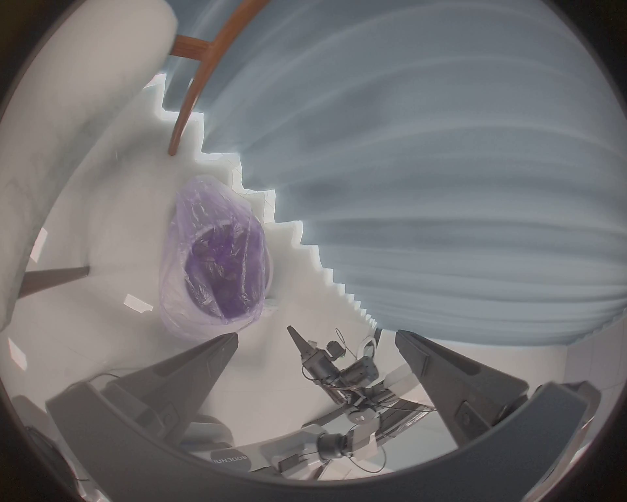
What's the distance to the surface at (233, 375) from the camera position? Don't use digits.
Answer:
fifty-five centimetres
How far are the surface at (352, 169) and the surface at (415, 224) from each other? Don't use digits.
Answer:
twenty-eight centimetres
What's the z-distance of the surface at (351, 101) from the camera? Don't use digits.
Answer:
twenty-eight centimetres
